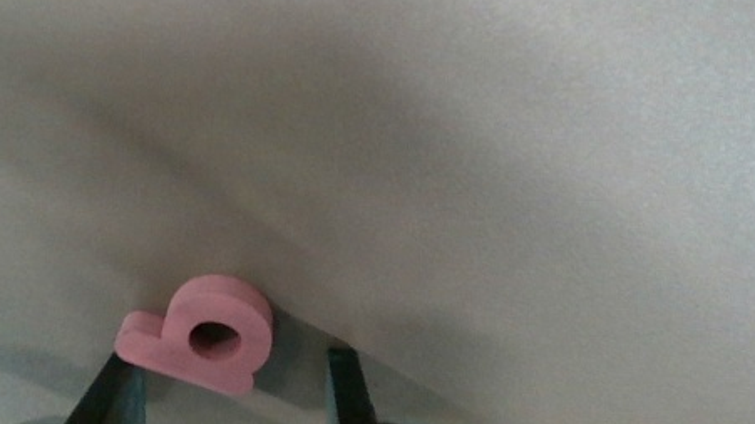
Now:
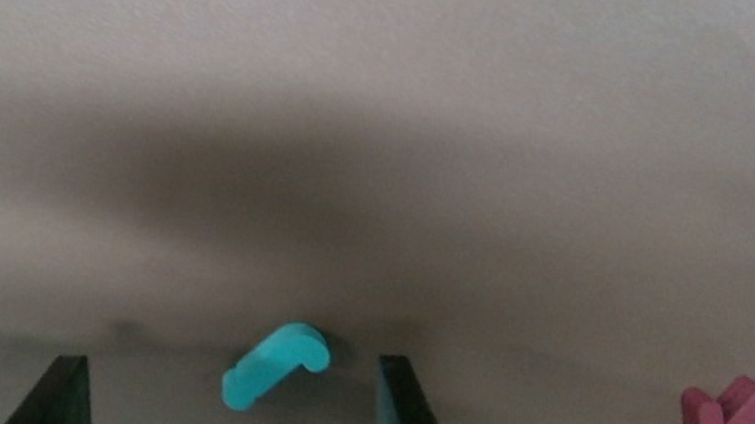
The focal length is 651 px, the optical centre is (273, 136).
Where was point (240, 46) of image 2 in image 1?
[572, 130]
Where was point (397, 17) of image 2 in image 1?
out of view
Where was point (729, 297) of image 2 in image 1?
out of view
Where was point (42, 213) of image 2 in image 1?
[255, 246]
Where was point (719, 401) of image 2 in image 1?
out of view
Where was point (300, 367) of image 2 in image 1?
out of view
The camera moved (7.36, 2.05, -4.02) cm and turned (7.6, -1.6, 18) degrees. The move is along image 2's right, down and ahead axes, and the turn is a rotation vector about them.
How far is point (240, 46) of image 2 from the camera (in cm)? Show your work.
Same point in image 1: (572, 130)
Lens distortion: small
Corrected for the turn = (572, 130) rotated by (-7.6, 1.6, -18) degrees = (590, 119)
Parallax in x = 590 − 240 = 350 px
Pixels from centre = 590 − 273 = 317 px
Depth = (focal length × move right − pixels from centre × move ahead) ÷ parallax = (651 × 7.36 − 317 × (-4.02)) ÷ 350 = (4791.36 − (-1274.34)) ÷ 350 = 6065.7 ÷ 350 = 17.3 cm
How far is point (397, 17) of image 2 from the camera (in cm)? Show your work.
Same point in image 1: out of view, so can't triangulate
Estimated depth ≈ 17.4 cm
